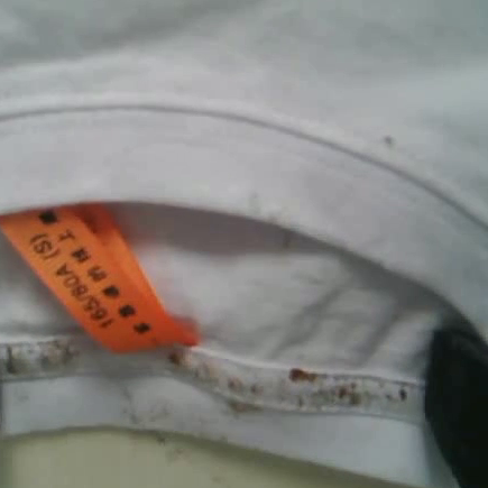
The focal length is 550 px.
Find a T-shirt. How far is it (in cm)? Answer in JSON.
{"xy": [328, 166], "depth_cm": 10.3}
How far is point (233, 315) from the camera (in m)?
0.114
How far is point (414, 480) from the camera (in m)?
0.120
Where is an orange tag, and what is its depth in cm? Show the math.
Position in the image: (73, 246)
Opposite edges: (64, 305), (131, 253)
Apparent size = √((131 - 64)² + (305 - 253)²) = 85 px
Real size ≈ 1.7 cm
Distance = focal length · real size / apparent size = 550 · 1.7 / 85 = 11.0 cm
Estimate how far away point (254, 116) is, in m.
0.102
